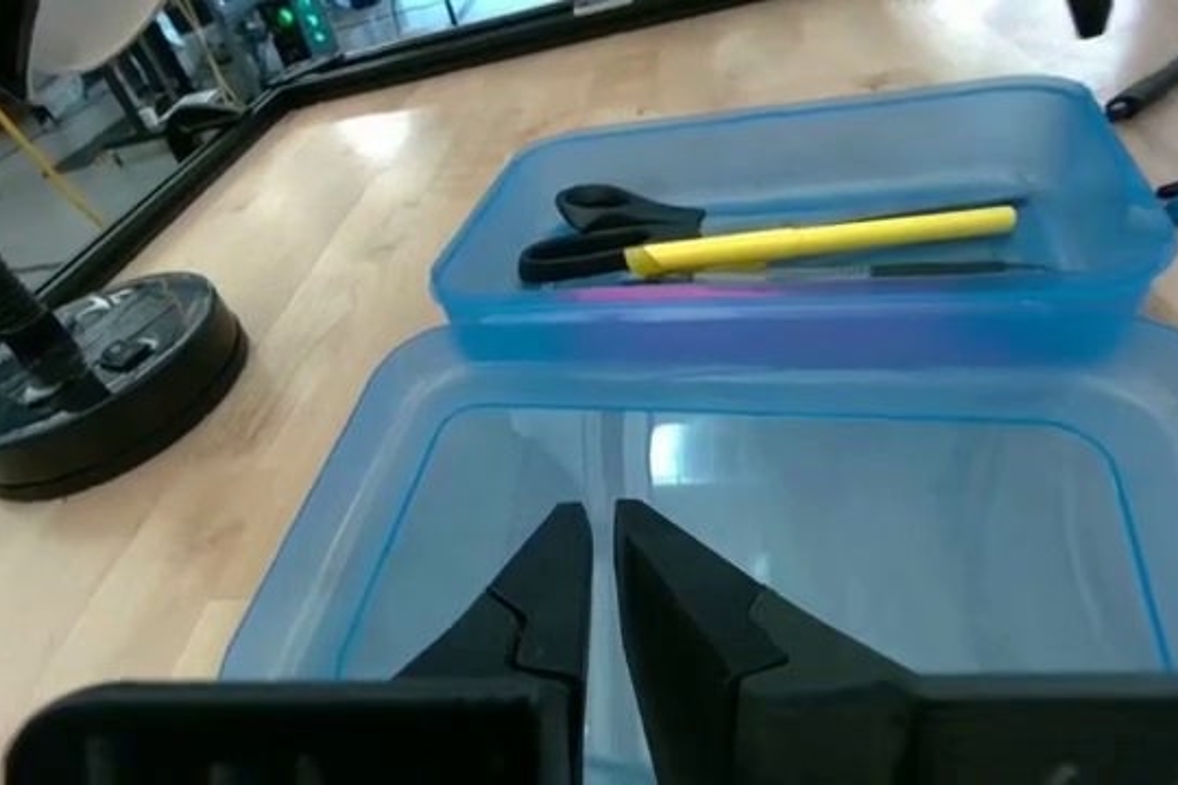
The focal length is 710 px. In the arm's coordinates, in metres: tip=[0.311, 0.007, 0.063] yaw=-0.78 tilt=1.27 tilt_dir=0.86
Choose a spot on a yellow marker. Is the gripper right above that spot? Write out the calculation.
Yellow marker: at (827, 236)
Going straight down, the gripper lands at: (650, 762)
Gap right in the picture ≈ 0.095 m
Gap up in the picture ≈ 0.181 m
Picture right, in the arm's axes = (cos(yaw), sin(yaw)) = (cos(-0.78), sin(-0.78)) = (0.711, -0.703)
Picture up, in the arm's axes = (-sin(yaw), cos(yaw)) = (0.703, 0.711)
Move = gap right * picture right + gap up * picture up = 0.095 * (0.711, -0.703) + 0.181 * (0.703, 0.711) = (0.195, 0.062) m
Target = tip + move = (0.311, 0.007) + (0.195, 0.062) = (0.506, 0.069) m
Length of the move = sqrt(0.195^2 + 0.062^2) = 0.205 m
Lined up (within 0.02 m)? 0.205 >= 0.02, so no
